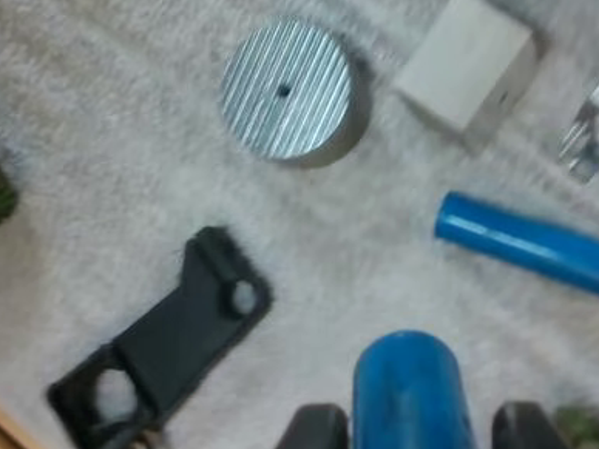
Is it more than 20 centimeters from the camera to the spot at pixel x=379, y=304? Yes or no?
Yes
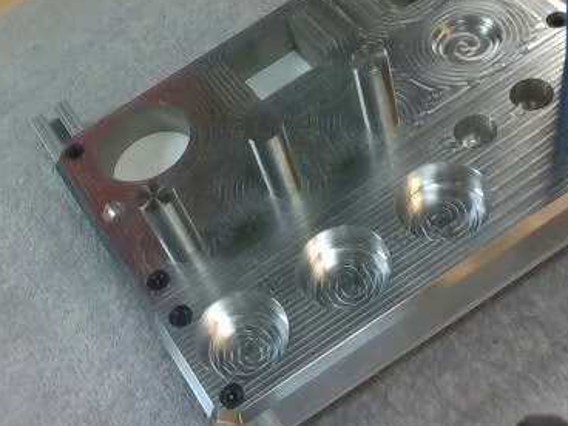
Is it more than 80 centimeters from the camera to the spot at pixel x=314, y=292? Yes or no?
No
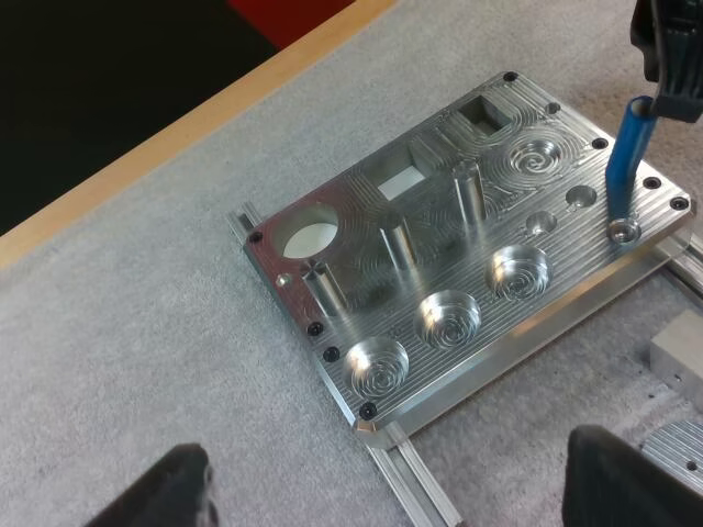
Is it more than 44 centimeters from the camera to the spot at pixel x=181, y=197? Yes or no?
Yes
